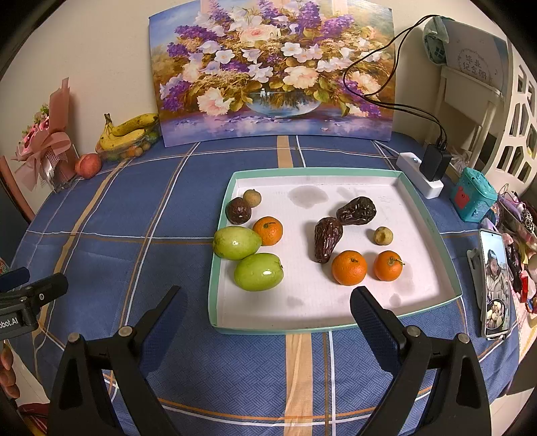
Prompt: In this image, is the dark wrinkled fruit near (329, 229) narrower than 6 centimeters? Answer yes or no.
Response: Yes.

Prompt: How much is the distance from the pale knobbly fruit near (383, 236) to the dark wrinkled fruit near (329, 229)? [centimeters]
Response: About 7.5 centimeters, straight-line.

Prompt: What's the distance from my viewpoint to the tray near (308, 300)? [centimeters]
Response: Close to 20.7 centimeters.

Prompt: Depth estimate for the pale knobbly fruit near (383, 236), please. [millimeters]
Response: It's roughly 229 millimeters from the lens.

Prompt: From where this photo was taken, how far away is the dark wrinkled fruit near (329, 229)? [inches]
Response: It's about 9.0 inches away.

